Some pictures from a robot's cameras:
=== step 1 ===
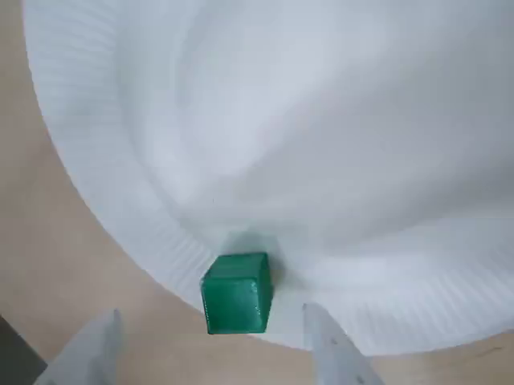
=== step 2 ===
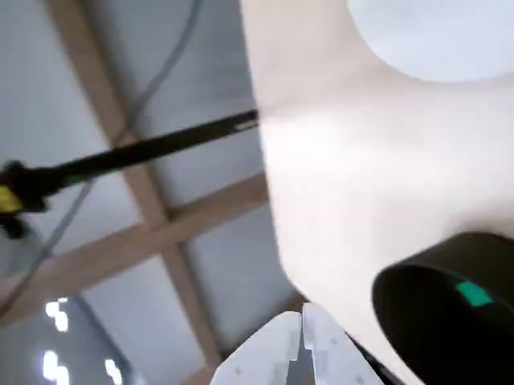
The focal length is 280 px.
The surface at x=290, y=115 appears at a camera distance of 14.3 inches.
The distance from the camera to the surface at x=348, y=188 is 13.0 inches.
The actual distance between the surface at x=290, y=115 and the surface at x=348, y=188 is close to 4.7 inches.
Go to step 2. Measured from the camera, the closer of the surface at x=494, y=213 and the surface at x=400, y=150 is the surface at x=494, y=213.
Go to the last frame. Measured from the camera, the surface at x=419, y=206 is 10.6 inches away.
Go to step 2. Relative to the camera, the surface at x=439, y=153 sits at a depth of 9.3 inches.
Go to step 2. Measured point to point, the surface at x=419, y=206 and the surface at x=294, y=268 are 9.9 inches apart.
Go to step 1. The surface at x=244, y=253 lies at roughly 6.1 inches from the camera.
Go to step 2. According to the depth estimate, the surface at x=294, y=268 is 19.1 inches from the camera.
